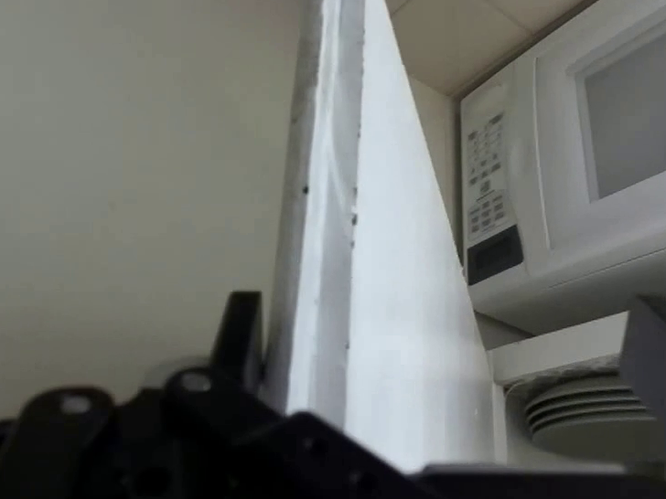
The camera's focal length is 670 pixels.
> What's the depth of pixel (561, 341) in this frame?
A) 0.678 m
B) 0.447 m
A)
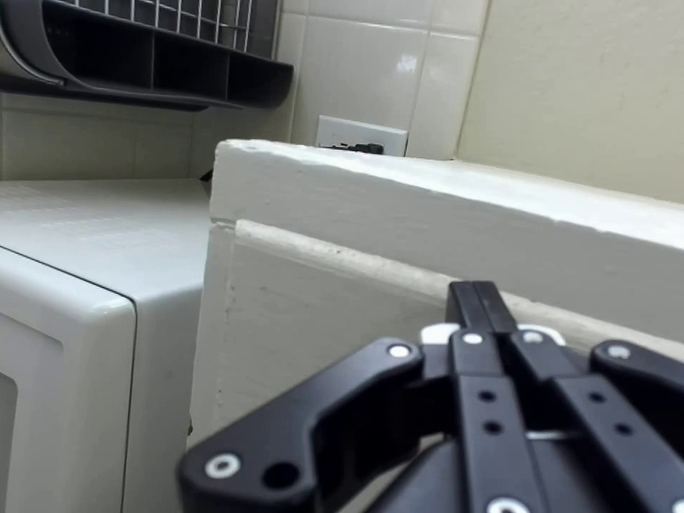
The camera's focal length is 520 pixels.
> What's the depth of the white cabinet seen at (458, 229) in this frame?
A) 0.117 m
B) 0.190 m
B)
